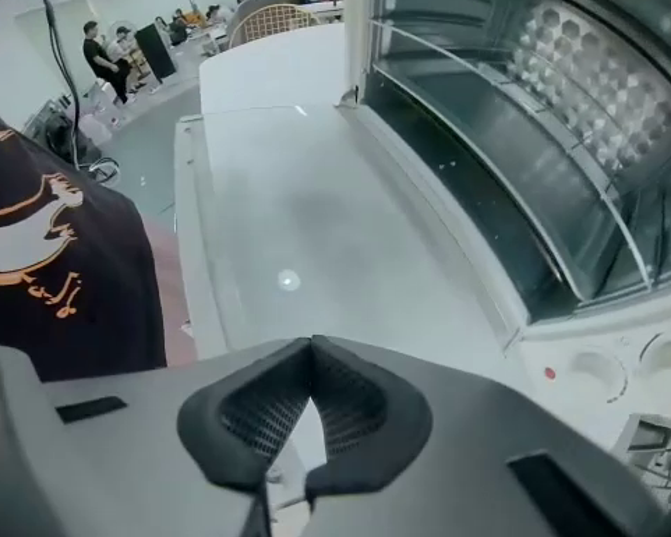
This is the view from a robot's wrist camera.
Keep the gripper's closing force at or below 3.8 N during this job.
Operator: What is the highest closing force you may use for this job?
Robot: The highest closing force allowed is 3.8 N.
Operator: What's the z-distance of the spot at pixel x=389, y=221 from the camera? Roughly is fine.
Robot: approx. 218 millimeters
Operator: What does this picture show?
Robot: It shows a gripper's dark jaws in front of a white appliance with an open compartment holding a wire rack, with a person in a black printed shirt to the left and other people in the background.
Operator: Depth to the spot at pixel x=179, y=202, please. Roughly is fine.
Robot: approx. 184 millimeters
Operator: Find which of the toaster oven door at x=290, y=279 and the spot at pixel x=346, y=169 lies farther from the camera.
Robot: the spot at pixel x=346, y=169
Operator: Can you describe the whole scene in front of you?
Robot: Your gripper is facing a white appliance whose compartment is open, showing a metal rack and a patterned shiny inner wall. Someone wearing a black shirt with an orange and white print is close by on the left. Further back, several people are gathered in a bright room with pale walls.
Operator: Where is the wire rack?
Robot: The wire rack is inside the open compartment of the white appliance.
